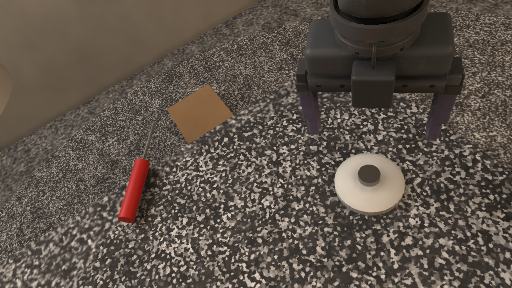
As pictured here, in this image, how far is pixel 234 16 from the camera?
2047 millimetres

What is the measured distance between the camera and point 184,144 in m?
1.555

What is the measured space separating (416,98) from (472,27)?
49.7 cm

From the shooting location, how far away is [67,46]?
1.670m

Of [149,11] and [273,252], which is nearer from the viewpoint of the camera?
[273,252]

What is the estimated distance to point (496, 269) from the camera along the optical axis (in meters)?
0.376

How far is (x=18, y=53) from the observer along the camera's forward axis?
157.9 centimetres

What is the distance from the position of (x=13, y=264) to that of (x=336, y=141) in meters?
0.532

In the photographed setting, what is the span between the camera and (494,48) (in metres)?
1.458

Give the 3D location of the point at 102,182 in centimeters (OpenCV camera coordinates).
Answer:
(-69.1, 17.3, 153.9)

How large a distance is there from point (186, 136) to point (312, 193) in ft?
3.275

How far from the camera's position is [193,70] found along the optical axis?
6.051ft

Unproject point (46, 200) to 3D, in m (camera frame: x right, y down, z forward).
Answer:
(-0.954, 0.257, 1.555)

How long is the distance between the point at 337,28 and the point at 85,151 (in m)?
1.690

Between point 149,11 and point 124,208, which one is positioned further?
point 149,11

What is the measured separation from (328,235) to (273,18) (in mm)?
1720

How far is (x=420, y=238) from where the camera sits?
0.412m

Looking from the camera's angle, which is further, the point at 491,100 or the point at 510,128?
the point at 491,100

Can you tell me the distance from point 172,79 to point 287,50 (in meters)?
0.632

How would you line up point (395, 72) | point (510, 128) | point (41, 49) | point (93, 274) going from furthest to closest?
1. point (41, 49)
2. point (510, 128)
3. point (93, 274)
4. point (395, 72)

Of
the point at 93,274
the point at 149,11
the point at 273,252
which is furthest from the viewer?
the point at 149,11

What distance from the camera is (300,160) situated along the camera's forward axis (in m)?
0.514

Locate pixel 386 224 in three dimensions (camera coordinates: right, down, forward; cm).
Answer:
(16.5, 10.2, 43.1)
